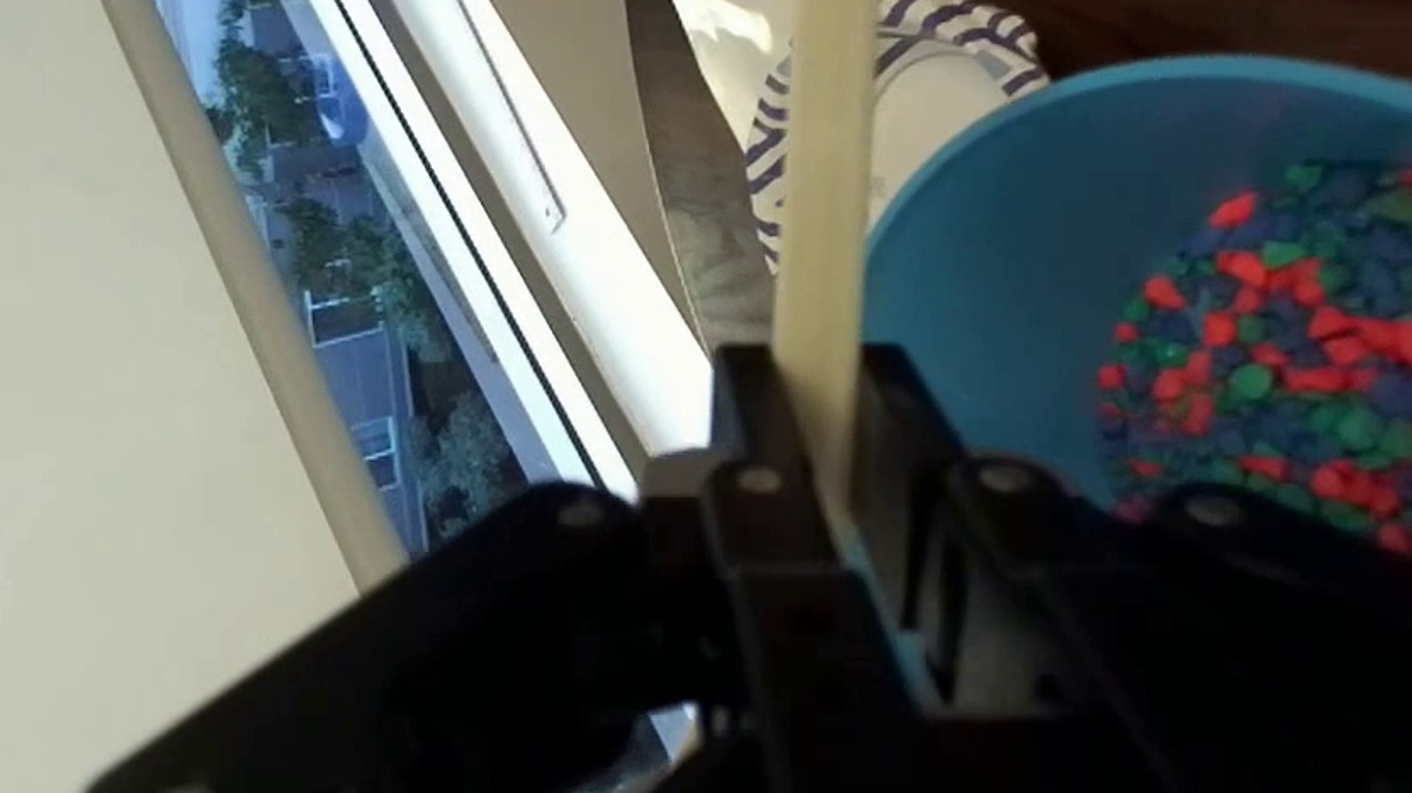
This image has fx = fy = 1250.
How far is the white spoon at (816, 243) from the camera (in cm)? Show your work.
Physical span: about 1.1 cm
Edges: (780, 241), (867, 247)
Span in pixels = sqrt((867 - 780)^2 + (247 - 241)^2) = 87 px
Distance = focal length * physical span / span in pixels = 1250 * 1.1 / 87 = 15.8 cm
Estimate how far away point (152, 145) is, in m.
0.97
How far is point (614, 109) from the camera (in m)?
1.05
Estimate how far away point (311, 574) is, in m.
0.85
